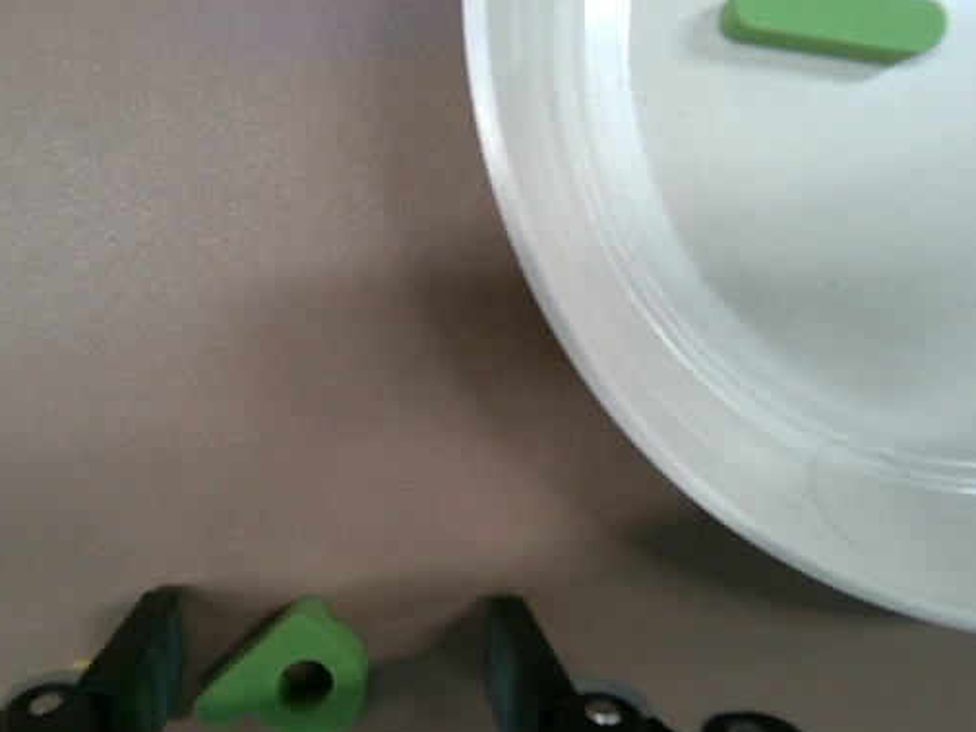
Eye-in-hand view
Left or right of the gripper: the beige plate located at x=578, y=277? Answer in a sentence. It's right for the beige plate located at x=578, y=277.
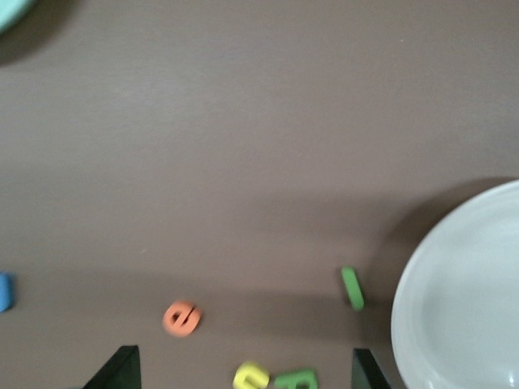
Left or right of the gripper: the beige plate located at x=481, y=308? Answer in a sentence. It's right for the beige plate located at x=481, y=308.
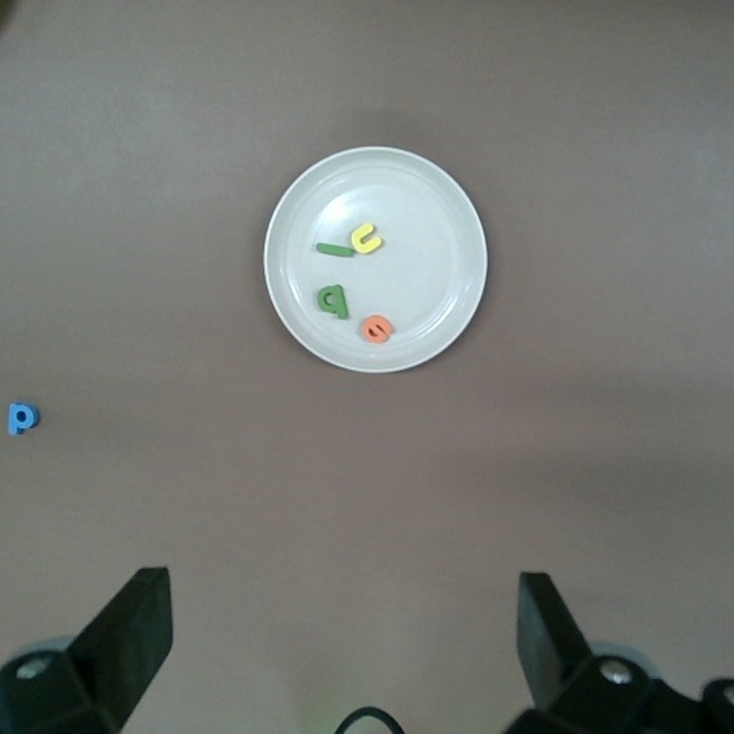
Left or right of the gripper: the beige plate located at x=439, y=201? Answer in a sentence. It's right for the beige plate located at x=439, y=201.
